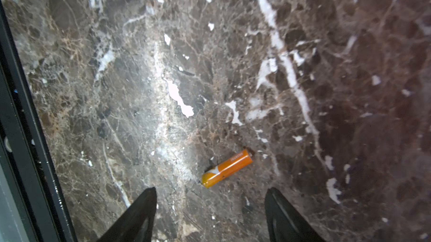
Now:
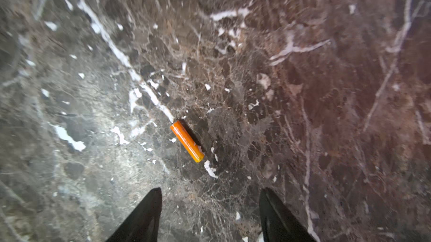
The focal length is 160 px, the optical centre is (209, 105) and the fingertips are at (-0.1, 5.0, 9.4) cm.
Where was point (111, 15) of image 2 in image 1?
out of view
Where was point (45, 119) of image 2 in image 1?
[160, 71]
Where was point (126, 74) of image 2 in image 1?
[265, 37]
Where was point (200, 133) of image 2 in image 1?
[338, 141]
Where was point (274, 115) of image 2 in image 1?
out of view
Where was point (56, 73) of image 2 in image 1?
[183, 17]
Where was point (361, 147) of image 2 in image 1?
out of view
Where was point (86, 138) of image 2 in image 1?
[196, 105]
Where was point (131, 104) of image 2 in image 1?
[259, 77]
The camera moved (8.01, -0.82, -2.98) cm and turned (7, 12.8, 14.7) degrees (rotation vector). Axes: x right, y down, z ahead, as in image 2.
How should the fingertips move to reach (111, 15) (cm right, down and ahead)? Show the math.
Match in image 1: out of view, so can't triangulate
Depth ≈ 14.4 cm
Right of the camera ≈ -8.9 cm
Down from the camera ≈ -7.7 cm
Offset = (right, down, depth) − fingertips = (-8.9, -7.7, 14.4) − (-0.1, 5.0, 9.4) = (-8.8, -12.7, 5.0) cm
Between the fingers? no
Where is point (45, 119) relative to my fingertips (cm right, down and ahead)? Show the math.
Match in image 1: (160, 71)
Lens distortion: small
Corrected for the turn = (160, 71) rotated by (-7, -12.8, -14.7) degrees = (113, 108)
Disparity in x = 113 − 45 = 68 px
Pixels from centre = 113 − 209 = -96 px
Depth = (focal length × move right − pixels from centre × move ahead) ÷ disparity = (160 × 8.01 − (-96) × (-2.98)) ÷ 68 = (1281.6 − 286.08) ÷ 68 = 995.52 ÷ 68 = 14.6 cm
Right of the camera = (x − centre x) × depth ÷ focal length = (45 − 209) × 14.6 ÷ 160 = -15.0 cm
Down from the camera = (y − centre y) × depth ÷ focal length = (119 − 105) × 14.6 ÷ 160 = 1.3 cm
Offset = (right, down, depth) − fingertips = (-15.0, 1.3, 14.6) − (-0.1, 5.0, 9.4) = (-14.9, -3.7, 5.2) cm
Between the fingers? no
